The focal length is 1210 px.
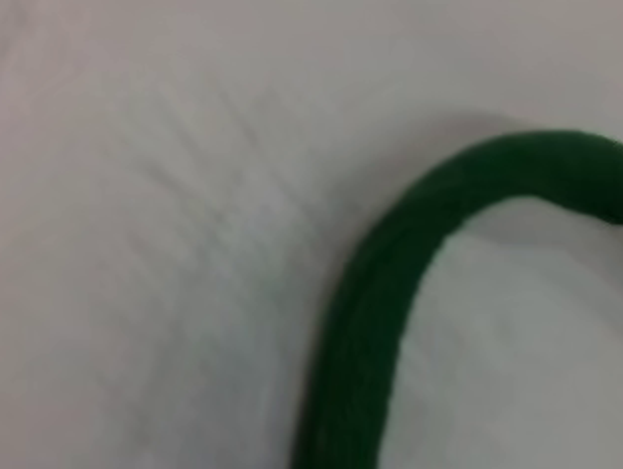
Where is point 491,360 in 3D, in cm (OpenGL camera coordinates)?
(4.0, -2.8, -27.5)

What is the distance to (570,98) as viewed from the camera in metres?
0.30

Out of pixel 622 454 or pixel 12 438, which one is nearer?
pixel 12 438

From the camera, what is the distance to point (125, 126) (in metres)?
0.24

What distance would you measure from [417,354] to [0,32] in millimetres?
110

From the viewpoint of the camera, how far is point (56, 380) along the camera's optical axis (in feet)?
0.71

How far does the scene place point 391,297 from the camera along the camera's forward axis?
0.851 feet

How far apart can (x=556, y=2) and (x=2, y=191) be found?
0.16m

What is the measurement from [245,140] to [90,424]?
0.227 feet

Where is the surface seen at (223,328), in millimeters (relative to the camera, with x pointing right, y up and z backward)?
(-17, -19, -238)

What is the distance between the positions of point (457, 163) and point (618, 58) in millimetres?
65

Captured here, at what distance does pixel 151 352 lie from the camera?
0.750 feet

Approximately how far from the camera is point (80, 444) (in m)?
0.22

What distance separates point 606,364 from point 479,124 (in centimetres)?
6.4

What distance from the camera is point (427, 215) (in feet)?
0.88

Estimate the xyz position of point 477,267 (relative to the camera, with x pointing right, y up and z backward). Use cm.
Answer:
(3.7, -0.8, -27.9)

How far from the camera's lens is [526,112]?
29.5cm

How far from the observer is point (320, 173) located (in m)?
0.26
